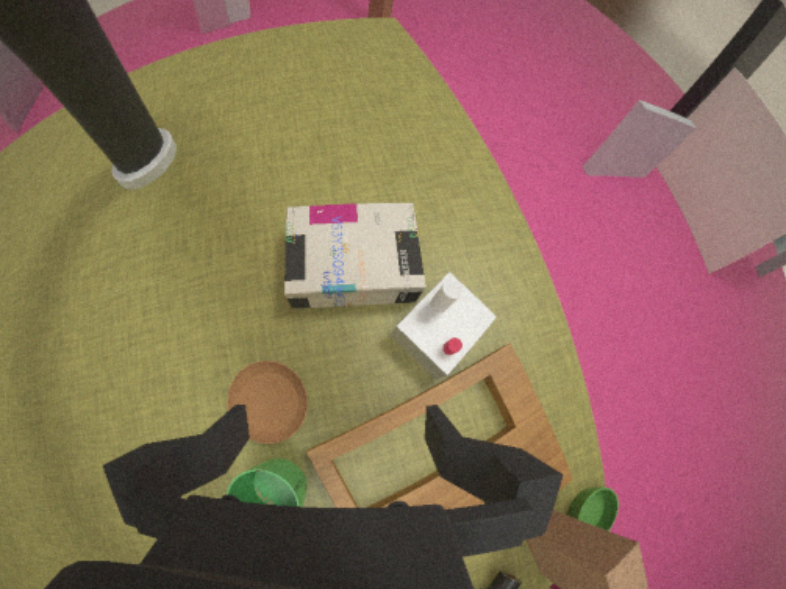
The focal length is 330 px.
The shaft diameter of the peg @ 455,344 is 0.4 inches.
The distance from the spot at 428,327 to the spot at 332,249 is 3.9 inches.
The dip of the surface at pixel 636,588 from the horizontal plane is 0 degrees.
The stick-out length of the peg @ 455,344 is 0.6 inches.
